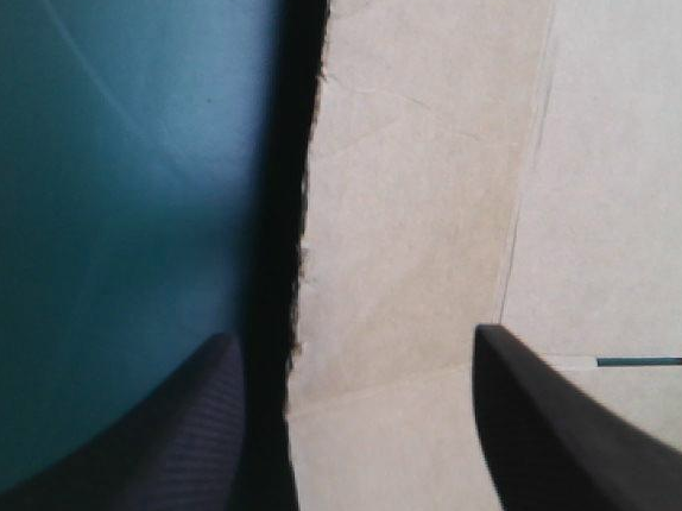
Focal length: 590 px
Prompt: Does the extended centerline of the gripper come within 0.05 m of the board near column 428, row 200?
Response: yes

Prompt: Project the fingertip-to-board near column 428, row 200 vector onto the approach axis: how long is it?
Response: Still 0.094 m.

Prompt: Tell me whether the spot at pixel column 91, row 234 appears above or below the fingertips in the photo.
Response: In the photo, the spot at pixel column 91, row 234 is above the fingertips.

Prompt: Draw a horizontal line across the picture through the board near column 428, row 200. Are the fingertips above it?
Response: No.

